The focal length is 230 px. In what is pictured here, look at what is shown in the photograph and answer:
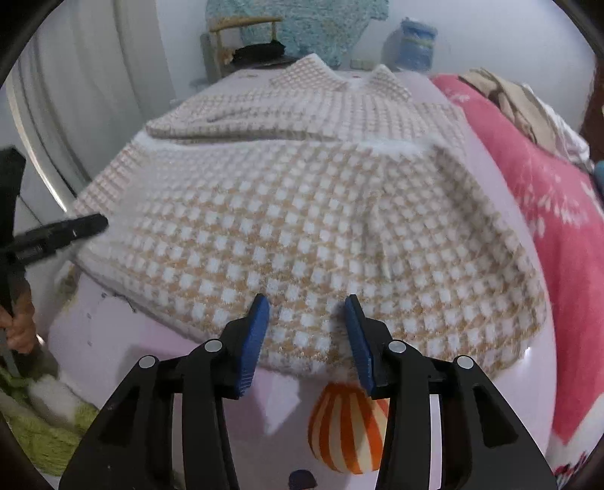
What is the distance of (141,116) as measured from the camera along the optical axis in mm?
1089

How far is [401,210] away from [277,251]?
0.086 metres

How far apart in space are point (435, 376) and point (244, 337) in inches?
2.77

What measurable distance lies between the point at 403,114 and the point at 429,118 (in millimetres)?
39

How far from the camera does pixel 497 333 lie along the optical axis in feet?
0.304

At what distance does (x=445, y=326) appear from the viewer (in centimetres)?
10.1

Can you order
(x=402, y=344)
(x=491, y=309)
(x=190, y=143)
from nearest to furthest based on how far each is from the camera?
(x=402, y=344), (x=491, y=309), (x=190, y=143)

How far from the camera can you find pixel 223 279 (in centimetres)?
12.3

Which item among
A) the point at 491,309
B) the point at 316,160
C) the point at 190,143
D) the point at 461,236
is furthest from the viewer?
the point at 190,143

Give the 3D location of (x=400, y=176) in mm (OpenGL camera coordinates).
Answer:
(69, 53, -158)

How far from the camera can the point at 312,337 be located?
10.8 cm

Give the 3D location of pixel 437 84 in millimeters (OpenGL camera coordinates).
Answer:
(352, 441, -440)

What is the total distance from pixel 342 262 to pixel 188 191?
127 mm

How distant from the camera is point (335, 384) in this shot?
10.0 cm

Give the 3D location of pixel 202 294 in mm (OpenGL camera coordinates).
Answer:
(-57, -26, -118)

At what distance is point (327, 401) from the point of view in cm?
9.5

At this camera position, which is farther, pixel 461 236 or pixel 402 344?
pixel 461 236

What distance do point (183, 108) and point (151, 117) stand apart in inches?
59.62

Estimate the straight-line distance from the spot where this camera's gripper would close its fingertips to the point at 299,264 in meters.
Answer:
0.028

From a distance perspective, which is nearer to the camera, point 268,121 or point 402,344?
point 402,344

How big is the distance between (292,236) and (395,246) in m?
0.061

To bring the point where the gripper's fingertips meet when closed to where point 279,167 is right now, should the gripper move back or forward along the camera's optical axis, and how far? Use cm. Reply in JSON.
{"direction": "forward", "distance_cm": 3.6}

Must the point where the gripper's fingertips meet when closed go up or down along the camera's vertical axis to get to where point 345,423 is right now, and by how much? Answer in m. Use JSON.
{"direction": "down", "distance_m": 0.048}

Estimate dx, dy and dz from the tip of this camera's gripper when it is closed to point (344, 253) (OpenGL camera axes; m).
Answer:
(0.020, 0.033, -0.002)

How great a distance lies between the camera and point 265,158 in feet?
0.563

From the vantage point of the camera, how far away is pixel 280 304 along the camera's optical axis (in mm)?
116

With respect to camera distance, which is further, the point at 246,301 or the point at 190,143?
the point at 190,143
